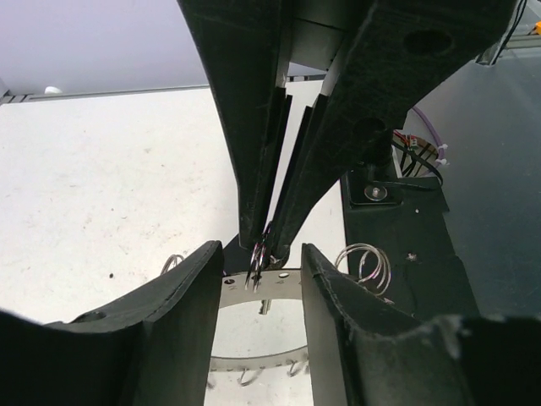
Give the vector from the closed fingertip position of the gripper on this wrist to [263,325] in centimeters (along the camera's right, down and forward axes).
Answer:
(-0.4, 11.7, 25.5)

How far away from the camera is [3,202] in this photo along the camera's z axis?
0.586 m

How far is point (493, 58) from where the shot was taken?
0.686 metres

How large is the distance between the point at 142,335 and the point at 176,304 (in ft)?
0.071

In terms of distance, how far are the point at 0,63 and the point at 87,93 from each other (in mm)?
209

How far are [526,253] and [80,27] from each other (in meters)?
0.865

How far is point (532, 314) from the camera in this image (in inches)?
14.94

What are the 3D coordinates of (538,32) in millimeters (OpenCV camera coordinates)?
(569, -362, 769)

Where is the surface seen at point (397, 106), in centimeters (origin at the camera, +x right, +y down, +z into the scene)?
(3.0, -2.3, 8.5)

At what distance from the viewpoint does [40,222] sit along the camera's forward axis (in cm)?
54.8

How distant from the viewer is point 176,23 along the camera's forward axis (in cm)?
72.5

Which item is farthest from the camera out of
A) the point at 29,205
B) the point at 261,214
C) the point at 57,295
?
the point at 29,205

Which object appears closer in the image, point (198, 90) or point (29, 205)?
point (29, 205)

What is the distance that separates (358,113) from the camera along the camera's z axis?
0.091m

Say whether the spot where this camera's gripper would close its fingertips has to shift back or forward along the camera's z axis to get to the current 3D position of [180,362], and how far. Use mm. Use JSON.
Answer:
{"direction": "back", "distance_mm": 65}

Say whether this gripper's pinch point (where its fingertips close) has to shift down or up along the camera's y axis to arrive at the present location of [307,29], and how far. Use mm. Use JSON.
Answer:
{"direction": "up", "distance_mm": 66}

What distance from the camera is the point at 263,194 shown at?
0.125m

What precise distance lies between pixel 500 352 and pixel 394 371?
0.014 metres

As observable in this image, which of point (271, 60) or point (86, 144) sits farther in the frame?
point (86, 144)

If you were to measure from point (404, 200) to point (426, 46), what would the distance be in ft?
1.483

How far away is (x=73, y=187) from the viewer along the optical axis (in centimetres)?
59.1

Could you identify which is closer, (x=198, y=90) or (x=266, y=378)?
(x=266, y=378)

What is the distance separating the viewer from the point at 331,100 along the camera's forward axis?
3.52 inches

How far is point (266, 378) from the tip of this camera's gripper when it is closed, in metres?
0.270

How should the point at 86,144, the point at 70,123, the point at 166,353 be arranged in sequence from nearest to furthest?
the point at 166,353 < the point at 86,144 < the point at 70,123

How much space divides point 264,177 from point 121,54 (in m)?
0.794

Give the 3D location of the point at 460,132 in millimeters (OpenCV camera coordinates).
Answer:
(302, -112, 578)
